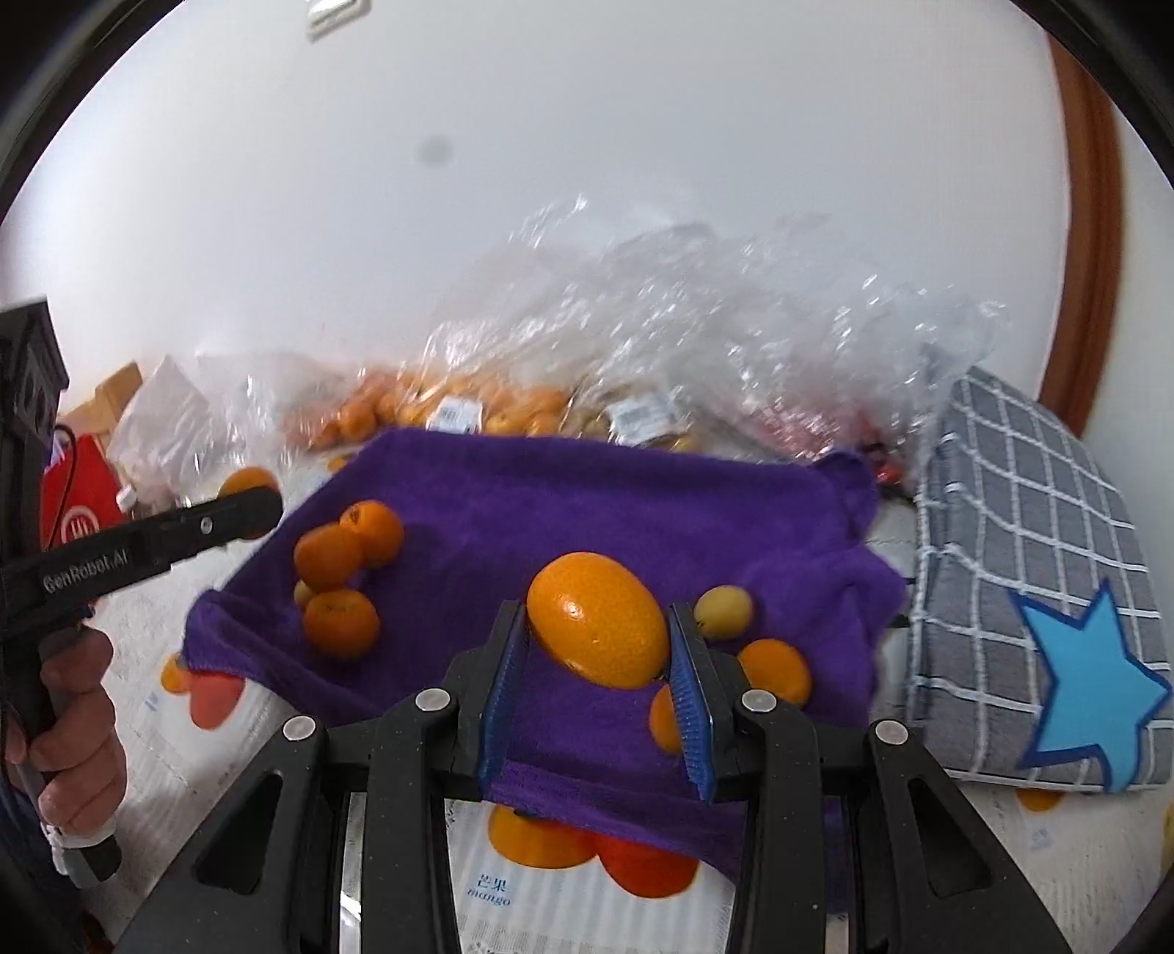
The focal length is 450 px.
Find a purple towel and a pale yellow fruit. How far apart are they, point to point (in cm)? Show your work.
Purple towel: pixel (573, 507), depth ≈ 29.4 cm
Pale yellow fruit: pixel (723, 610), depth ≈ 19.6 cm
Gap across the image ≈ 8.5 cm
Depth gap = 29.4 - 19.6 = 9.8 cm
Straight-line distance = sqrt(gap across the image^2 + depth gap^2) = sqrt(8.5^2 + 9.8^2) = 13.0 cm
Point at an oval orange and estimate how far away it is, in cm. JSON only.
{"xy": [599, 621], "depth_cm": 10.7}
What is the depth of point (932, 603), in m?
0.183
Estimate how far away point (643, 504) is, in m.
0.288
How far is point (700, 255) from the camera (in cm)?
32.3
